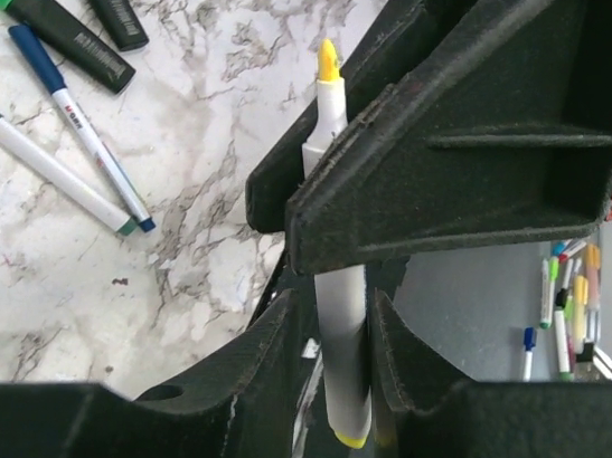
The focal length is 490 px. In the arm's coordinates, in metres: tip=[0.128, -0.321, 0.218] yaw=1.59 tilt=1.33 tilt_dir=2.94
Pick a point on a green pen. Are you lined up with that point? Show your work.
Green pen: pixel (30, 155)
Going straight down, the gripper lands at: (111, 361)
Gap right in the image ≈ -0.068 m
Gap up in the image ≈ 0.109 m
Image right, in the arm's axes = (cos(yaw), sin(yaw)) = (cos(1.59), sin(1.59)) = (-0.019, 1.000)
Image up, in the arm's axes = (-sin(yaw), cos(yaw)) = (-1.000, -0.019)
Move = gap right × image right + gap up × image up = -0.068 × (-0.019, 1.000) + 0.109 × (-1.000, -0.019) = (-0.108, -0.070) m
Target = tip + move = (0.128, -0.321) + (-0.108, -0.070) = (0.020, -0.391) m
Length of the move = √((-0.108)² + (-0.070)²) = 0.129 m
Lined up (within 0.02 m)? 0.129 ≥ 0.02, so no
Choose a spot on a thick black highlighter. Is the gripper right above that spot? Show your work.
Thick black highlighter: pixel (36, 8)
Going straight down, the gripper lands at: (111, 361)
Gap right in the image ≈ -0.086 m
Gap up in the image ≈ 0.199 m
Image right, in the arm's axes = (cos(yaw), sin(yaw)) = (cos(1.59), sin(1.59)) = (-0.019, 1.000)
Image up, in the arm's axes = (-sin(yaw), cos(yaw)) = (-1.000, -0.019)
Move = gap right × image right + gap up × image up = -0.086 × (-0.019, 1.000) + 0.199 × (-1.000, -0.019) = (-0.197, -0.090) m
Target = tip + move = (0.128, -0.321) + (-0.197, -0.090) = (-0.069, -0.411) m
Length of the move = √((-0.197)² + (-0.090)²) = 0.217 m
Lined up (within 0.02 m)? 0.217 ≥ 0.02, so no
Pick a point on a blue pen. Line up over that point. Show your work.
Blue pen: pixel (81, 127)
Going straight down, the gripper lands at: (111, 361)
Gap right in the image ≈ -0.046 m
Gap up in the image ≈ 0.136 m
Image right, in the arm's axes = (cos(yaw), sin(yaw)) = (cos(1.59), sin(1.59)) = (-0.019, 1.000)
Image up, in the arm's axes = (-sin(yaw), cos(yaw)) = (-1.000, -0.019)
Move = gap right × image right + gap up × image up = -0.046 × (-0.019, 1.000) + 0.136 × (-1.000, -0.019) = (-0.135, -0.049) m
Target = tip + move = (0.128, -0.321) + (-0.135, -0.049) = (-0.007, -0.370) m
Length of the move = √((-0.135)² + (-0.049)²) = 0.144 m
Lined up to begin with (within 0.02 m)? 0.144 ≥ 0.02, so no
